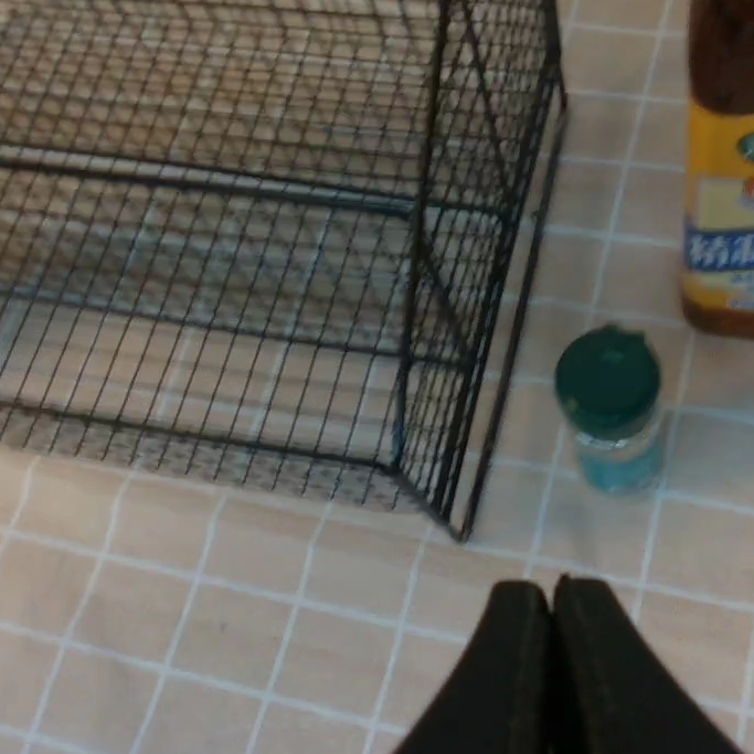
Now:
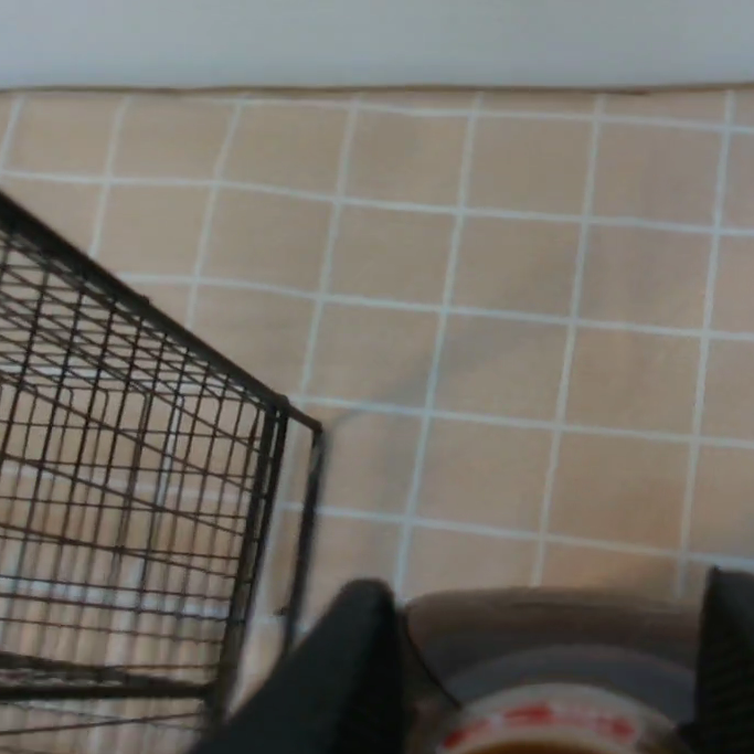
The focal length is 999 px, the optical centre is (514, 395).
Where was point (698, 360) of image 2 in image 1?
out of view
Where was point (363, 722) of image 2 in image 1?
on the gripper
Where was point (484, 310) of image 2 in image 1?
hidden
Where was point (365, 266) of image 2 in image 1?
[603, 8]
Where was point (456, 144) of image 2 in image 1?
out of view
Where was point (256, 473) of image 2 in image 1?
[518, 131]
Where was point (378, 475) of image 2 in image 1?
[605, 136]
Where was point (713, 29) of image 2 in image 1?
out of view
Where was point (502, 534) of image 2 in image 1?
hidden
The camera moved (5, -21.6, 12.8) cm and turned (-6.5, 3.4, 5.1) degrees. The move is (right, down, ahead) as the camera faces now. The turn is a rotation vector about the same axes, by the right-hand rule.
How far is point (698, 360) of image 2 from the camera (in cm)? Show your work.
In image 1: out of view, so can't triangulate
Depth by eye ≈ 35.0 cm
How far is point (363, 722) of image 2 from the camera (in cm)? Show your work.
In image 1: it moves with the camera, so can't triangulate
Depth by eye ≈ 9.6 cm
